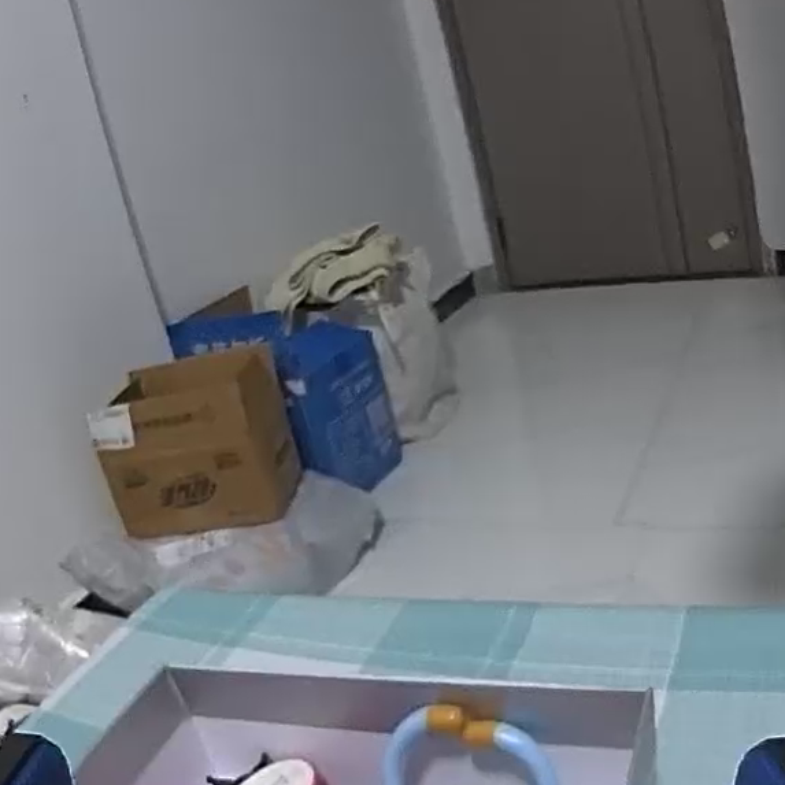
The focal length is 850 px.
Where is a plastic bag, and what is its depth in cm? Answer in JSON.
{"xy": [297, 556], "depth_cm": 120.1}
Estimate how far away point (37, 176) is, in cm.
114.9
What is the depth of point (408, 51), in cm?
226.6
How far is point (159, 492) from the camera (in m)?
1.22
